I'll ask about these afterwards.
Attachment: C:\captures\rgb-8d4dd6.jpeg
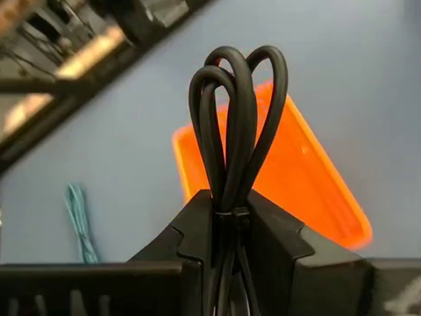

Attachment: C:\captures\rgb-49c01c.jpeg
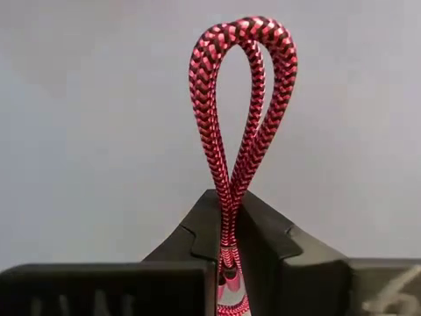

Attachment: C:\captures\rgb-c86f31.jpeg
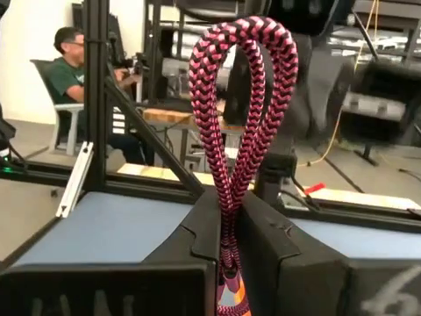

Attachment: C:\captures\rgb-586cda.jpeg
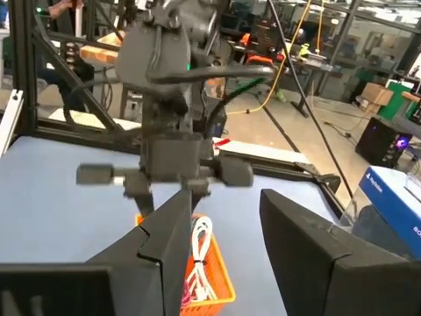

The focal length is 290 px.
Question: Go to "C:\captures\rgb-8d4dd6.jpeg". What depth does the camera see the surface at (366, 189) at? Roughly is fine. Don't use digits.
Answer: twenty-three centimetres

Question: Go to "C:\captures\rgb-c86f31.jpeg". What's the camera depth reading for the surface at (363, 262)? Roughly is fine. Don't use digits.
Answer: four centimetres

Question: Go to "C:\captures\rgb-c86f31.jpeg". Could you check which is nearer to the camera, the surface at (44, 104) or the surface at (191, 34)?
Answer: the surface at (191, 34)

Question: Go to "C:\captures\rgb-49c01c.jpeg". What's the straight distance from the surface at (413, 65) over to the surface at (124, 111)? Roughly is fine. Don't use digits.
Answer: seventeen centimetres

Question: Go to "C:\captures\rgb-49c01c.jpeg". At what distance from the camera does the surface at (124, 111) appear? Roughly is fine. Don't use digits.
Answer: eighteen centimetres

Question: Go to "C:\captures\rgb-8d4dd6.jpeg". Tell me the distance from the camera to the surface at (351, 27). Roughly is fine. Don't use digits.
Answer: thirty-one centimetres

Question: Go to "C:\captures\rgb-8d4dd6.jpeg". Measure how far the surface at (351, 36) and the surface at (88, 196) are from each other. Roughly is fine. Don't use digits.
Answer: thirty-seven centimetres

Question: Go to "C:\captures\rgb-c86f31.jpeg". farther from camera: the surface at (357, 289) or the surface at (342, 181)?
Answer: the surface at (342, 181)

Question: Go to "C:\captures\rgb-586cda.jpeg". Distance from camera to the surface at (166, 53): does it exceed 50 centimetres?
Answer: nope

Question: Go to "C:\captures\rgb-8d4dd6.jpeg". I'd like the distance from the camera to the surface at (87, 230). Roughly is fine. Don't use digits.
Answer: thirty-four centimetres

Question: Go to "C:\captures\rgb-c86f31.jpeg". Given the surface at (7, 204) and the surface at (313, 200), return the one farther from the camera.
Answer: the surface at (7, 204)

